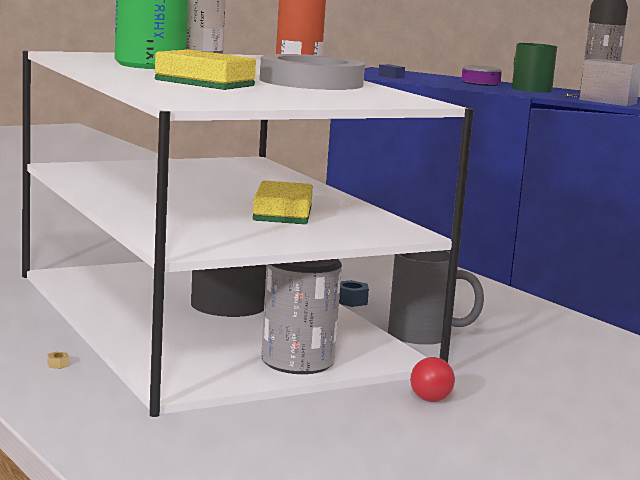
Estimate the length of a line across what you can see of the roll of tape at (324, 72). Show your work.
Physical size ≈ 10.9 cm
Edge pixels: (260, 68), (363, 75)
Size in the image = sqrt((363 - 260)^2 + (75 - 68)^2) = 103 px
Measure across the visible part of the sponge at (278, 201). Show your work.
Physical size ≈ 5.8 cm
Edge pixels: (254, 200), (311, 204)
Size in the image = sqrt((311 - 254)^2 + (204 - 200)^2) = 57 px
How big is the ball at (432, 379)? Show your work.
Physical size ≈ 4.1 cm
Edge pixels: (432, 357), (432, 401)
Size in the image = 401 - 357 = 44 px
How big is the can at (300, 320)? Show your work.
Physical size ≈ 11.2 cm
Edge pixels: (297, 373), (304, 261)
Size in the image = sqrt((304 - 297)^2 + (373 - 261)^2) = 112 px
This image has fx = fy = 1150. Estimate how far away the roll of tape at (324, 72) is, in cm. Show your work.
Distance = focal length * physical size / size in the image = 1150 * 10.9 / 103 = 121.7 cm
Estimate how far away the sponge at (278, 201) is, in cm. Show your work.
Distance = focal length * physical size / size in the image = 1150 * 5.8 / 57 = 117.0 cm
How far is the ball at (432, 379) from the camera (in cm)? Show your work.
Distance = focal length * physical size / size in the image = 1150 * 4.1 / 44 = 107.2 cm
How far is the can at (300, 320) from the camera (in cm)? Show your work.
Distance = focal length * physical size / size in the image = 1150 * 11.2 / 112 = 115.0 cm
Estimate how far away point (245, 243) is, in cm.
107.9
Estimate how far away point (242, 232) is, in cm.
111.9
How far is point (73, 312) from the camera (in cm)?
126.2
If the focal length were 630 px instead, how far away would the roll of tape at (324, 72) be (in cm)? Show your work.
Distance = focal length * physical size / size in the image = 630 * 10.9 / 103 = 66.7 cm
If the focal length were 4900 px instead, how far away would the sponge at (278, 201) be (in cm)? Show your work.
Distance = focal length * physical size / size in the image = 4900 * 5.8 / 57 = 498.6 cm
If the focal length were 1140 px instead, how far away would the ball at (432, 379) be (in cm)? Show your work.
Distance = focal length * physical size / size in the image = 1140 * 4.1 / 44 = 106.2 cm
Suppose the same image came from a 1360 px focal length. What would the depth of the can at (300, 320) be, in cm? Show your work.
Distance = focal length * physical size / size in the image = 1360 * 11.2 / 112 = 136.0 cm
